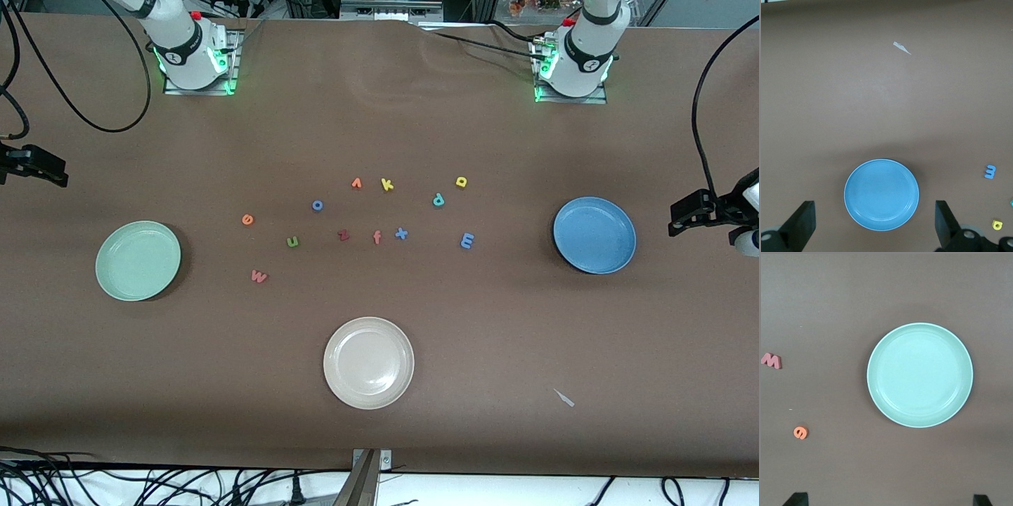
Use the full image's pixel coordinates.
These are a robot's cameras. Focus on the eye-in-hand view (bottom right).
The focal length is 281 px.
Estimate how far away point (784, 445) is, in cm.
57.2
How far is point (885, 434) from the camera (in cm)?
57.3
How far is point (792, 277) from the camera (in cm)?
49.8
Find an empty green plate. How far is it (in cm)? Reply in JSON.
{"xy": [920, 375], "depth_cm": 54.3}
